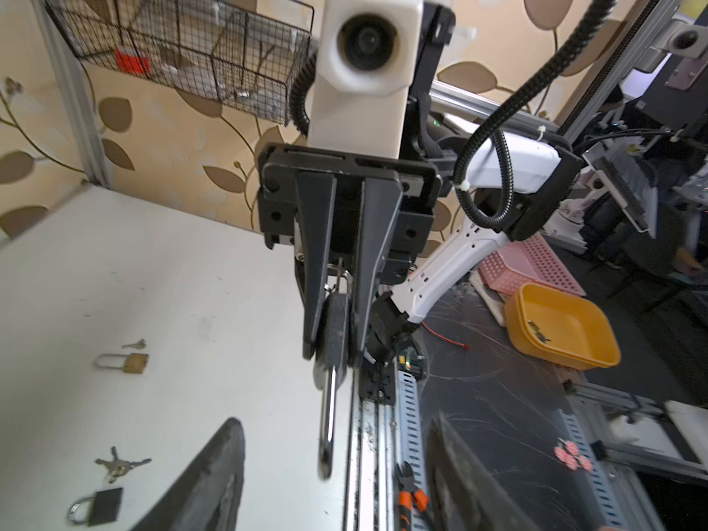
- distance between the dark padlock located at <336, 322> and the shackle located at <328, 423>: 3.2 cm
- distance between the spot at pixel <171, 134> and the spot at pixel <649, 209>: 104.2 cm
- distance between the spot at pixel <275, 431> and the spot at pixel <472, 105>: 66.1 cm
